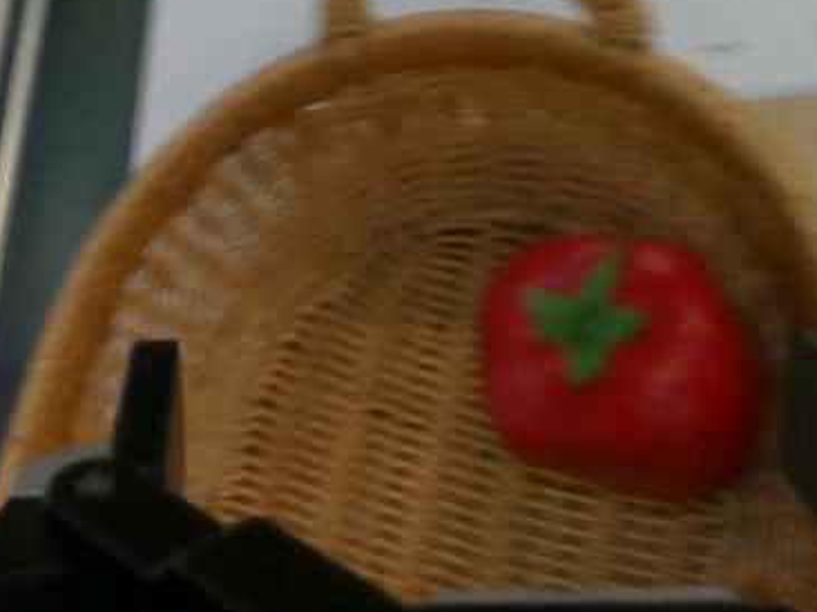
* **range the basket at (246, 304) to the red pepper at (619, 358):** 16.5 cm.
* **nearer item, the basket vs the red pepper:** The red pepper.
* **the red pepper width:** 7.9 cm.
